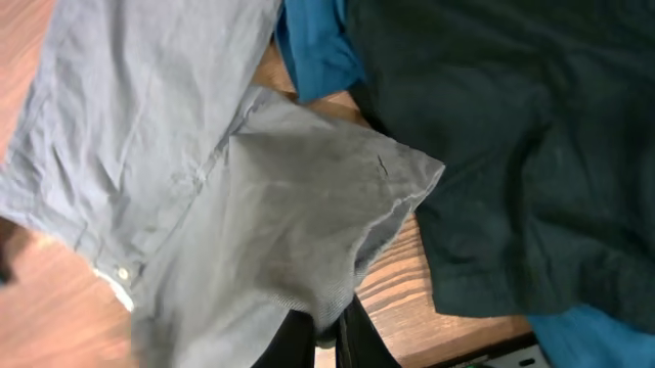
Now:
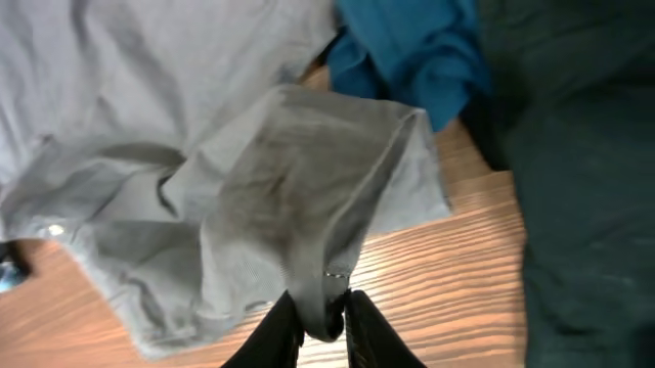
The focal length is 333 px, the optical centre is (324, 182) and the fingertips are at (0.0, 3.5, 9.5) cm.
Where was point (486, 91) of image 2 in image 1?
[363, 80]
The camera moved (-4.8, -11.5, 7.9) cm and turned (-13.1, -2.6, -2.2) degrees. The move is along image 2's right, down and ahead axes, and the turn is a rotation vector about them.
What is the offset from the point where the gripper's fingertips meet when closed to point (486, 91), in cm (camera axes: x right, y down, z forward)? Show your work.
In image 1: (363, 80)
Lens distortion: small
Corrected for the turn = (363, 80) rotated by (13.1, 2.6, 2.2) degrees = (389, -10)
Shift in y = -10 − 91 = -101 px
Pixels from centre = -10 − 182 = -192 px
Depth = (focal length × move down − pixels from centre × move ahead) ÷ shift = (333 × (-11.5) − (-192) × 7.9) ÷ (-101) = (-3829.5 − (-1516.8)) ÷ (-101) = -2312.7 ÷ (-101) = 22.9 cm
Right of the camera = (x − centre x) × depth ÷ focal length = (486 − 324) × 22.9 ÷ 333 = 11.1 cm
Down from the camera = (y − centre y) × depth ÷ focal length = (91 − 182) × 22.9 ÷ 333 = -6.3 cm
From the fingertips = (right, down, depth) − fingertips = (11.1, -6.3, 22.9) − (0.0, 3.5, 9.5) = (11.1, -9.8, 13.4) cm
Between the fingers? no
